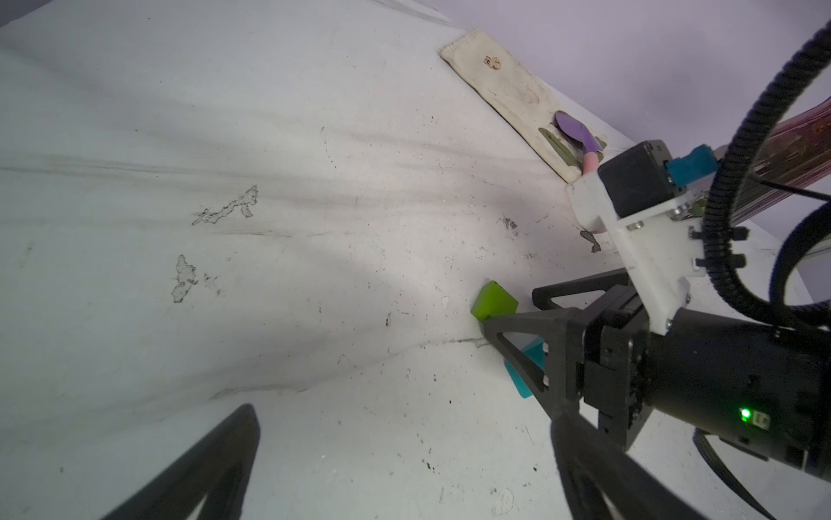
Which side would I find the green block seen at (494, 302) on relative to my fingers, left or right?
right
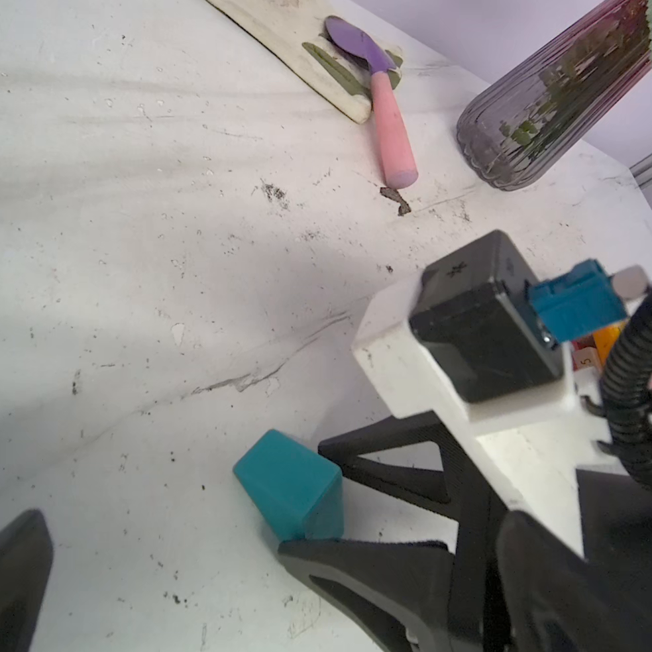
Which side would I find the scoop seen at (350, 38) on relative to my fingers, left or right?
right
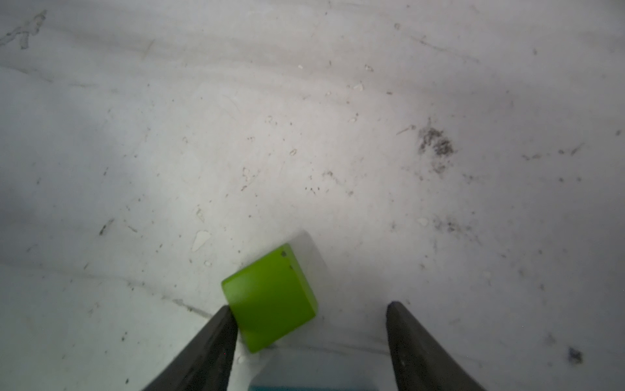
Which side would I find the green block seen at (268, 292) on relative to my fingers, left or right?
left
